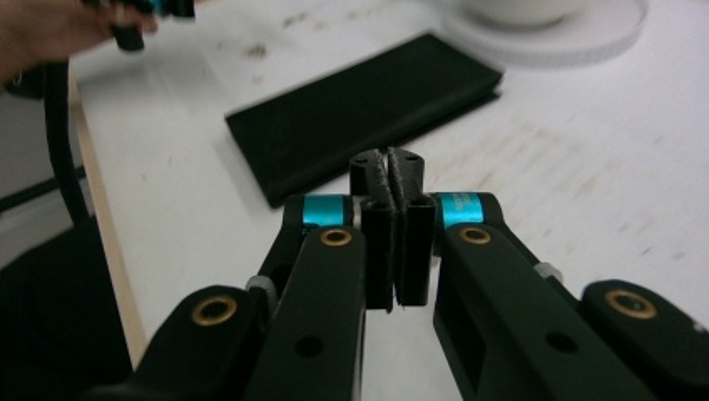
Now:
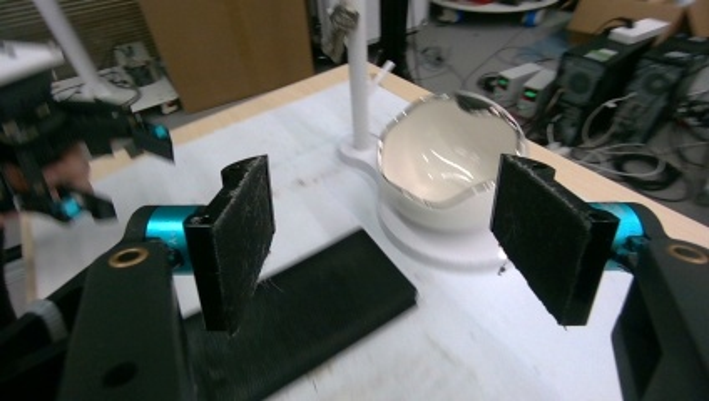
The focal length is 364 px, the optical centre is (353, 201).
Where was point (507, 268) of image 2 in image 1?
[607, 59]
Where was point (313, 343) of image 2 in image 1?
[387, 120]
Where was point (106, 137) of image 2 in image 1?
out of view
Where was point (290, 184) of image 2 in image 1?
[340, 18]
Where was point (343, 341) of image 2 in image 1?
[421, 120]
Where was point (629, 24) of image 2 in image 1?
out of view
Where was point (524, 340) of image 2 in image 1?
[638, 116]
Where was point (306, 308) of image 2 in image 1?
[376, 94]
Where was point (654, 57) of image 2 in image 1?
out of view
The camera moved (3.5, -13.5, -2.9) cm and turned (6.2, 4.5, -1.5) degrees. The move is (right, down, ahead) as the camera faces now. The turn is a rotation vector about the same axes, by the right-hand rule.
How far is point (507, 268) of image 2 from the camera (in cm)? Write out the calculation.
Match in image 1: (607, 59)
Lens distortion: small
With the camera's turn undone = (607, 59) rotated by (-6.2, -4.5, 1.5) degrees = (562, 114)
Disparity in y = 114 - 268 = -154 px
Pixels from centre = 114 - 201 = -87 px
Depth = (focal length * move down - pixels from centre * move ahead) / disparity = (364 * (-13.5) - (-87) * (-2.9)) / (-154) = (-4914 - 252.3) / (-154) = -5166.3 / (-154) = 33.5 cm
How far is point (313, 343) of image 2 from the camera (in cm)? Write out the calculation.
Match in image 1: (387, 120)
Lens distortion: small
With the camera's turn undone = (387, 120) rotated by (-6.2, -4.5, 1.5) degrees = (359, 161)
Disparity in y = 161 - 343 = -182 px
Pixels from centre = 161 - 201 = -40 px
Depth = (focal length * move down - pixels from centre * move ahead) / disparity = (364 * (-13.5) - (-40) * (-2.9)) / (-182) = (-4914 - 116) / (-182) = -5030 / (-182) = 27.6 cm
